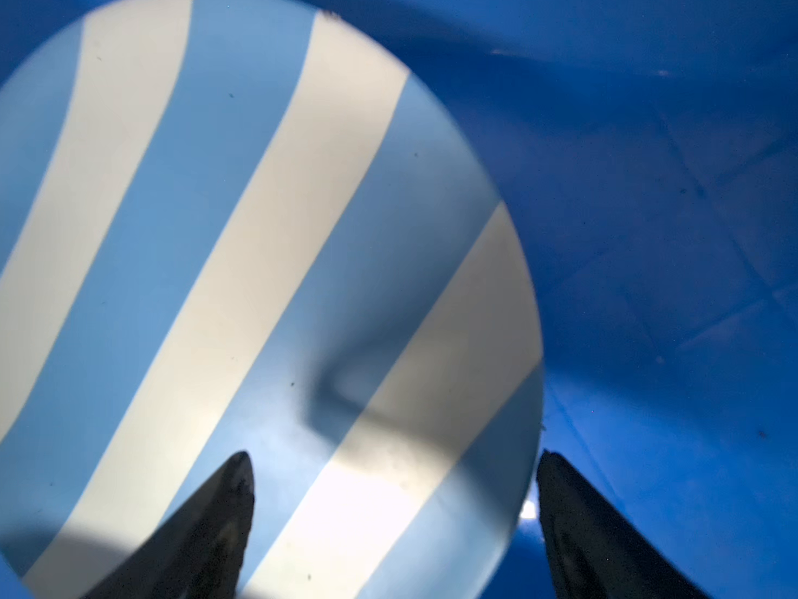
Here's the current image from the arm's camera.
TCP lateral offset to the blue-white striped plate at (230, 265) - Left 4.9 cm
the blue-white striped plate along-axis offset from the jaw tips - 3.7 cm
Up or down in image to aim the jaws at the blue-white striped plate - Up
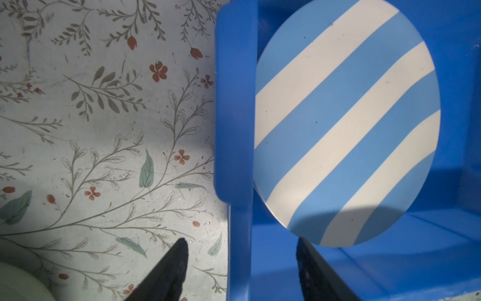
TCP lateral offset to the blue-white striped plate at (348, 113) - Right 9.9 cm
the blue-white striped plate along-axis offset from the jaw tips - 8.7 cm
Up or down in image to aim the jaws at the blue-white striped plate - Up
